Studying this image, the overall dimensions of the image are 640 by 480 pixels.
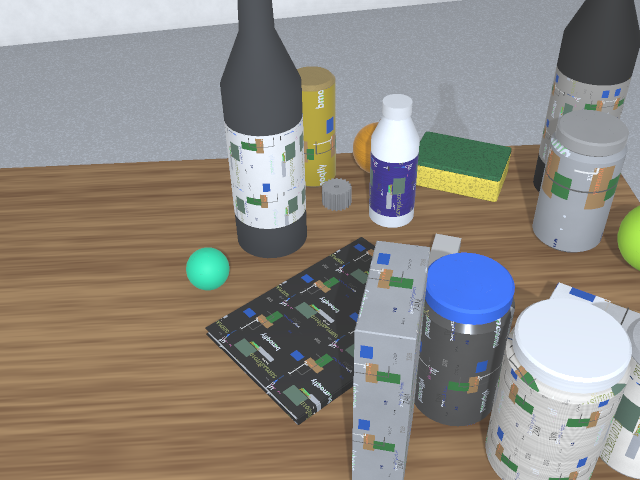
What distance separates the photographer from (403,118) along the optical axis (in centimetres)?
73.9

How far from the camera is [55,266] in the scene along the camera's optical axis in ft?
2.541

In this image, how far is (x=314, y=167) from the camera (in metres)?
0.852

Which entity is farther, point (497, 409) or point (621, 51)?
point (621, 51)

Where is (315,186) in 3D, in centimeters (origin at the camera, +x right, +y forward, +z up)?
(-0.5, 86.9, 6.3)

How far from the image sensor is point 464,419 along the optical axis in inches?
23.62

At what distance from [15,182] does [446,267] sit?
0.578 metres

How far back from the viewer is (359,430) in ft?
1.651

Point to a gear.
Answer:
[336, 194]

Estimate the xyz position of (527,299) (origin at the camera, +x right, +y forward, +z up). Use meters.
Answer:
(0.204, 0.725, -0.058)

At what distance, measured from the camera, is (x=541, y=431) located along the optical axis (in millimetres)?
508

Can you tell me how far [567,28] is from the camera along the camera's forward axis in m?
0.752

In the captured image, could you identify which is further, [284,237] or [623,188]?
[623,188]

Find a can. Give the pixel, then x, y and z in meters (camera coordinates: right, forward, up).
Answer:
[318,124], at (-0.002, 0.816, 0.128)

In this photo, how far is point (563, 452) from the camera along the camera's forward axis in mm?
515

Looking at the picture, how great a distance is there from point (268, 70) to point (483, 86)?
2379mm

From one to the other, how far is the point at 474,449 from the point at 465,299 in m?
0.141

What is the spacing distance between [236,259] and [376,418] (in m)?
0.328

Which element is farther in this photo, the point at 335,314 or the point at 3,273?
the point at 3,273
